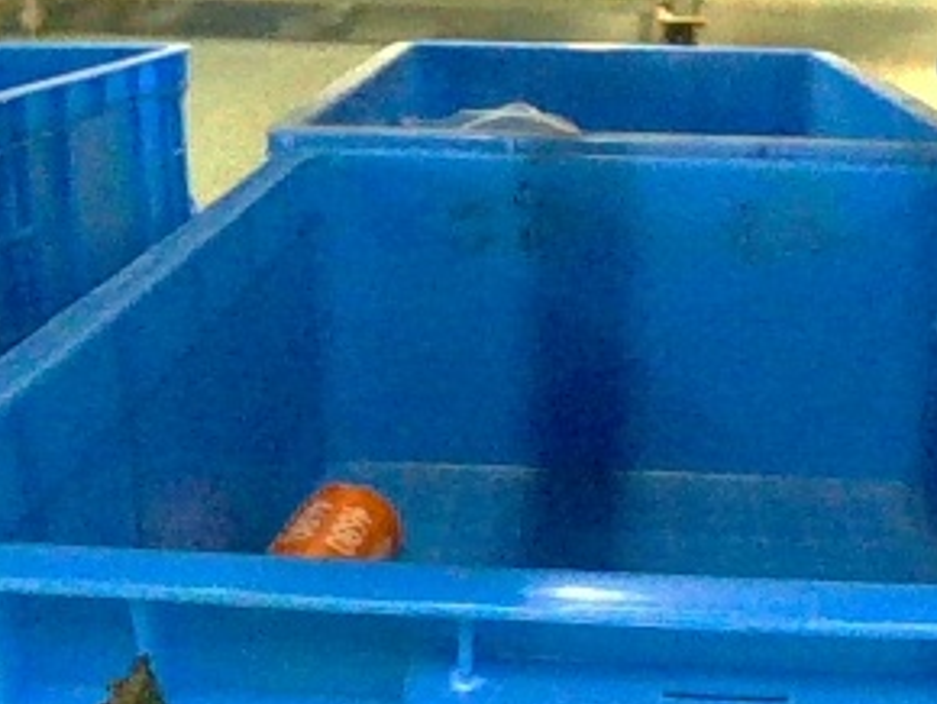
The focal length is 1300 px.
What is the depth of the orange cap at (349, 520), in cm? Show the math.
Physical span ~ 4.3 cm
Edge pixels: (293, 518), (399, 523)
Apparent span = sqrt((399 - 293)**2 + (523 - 518)**2) = 106 px
Distance = focal length * physical span / apparent span = 1300 * 4.3 / 106 = 52.7 cm
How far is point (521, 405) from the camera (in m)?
0.622
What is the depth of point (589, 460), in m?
0.629
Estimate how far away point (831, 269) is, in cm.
59.4
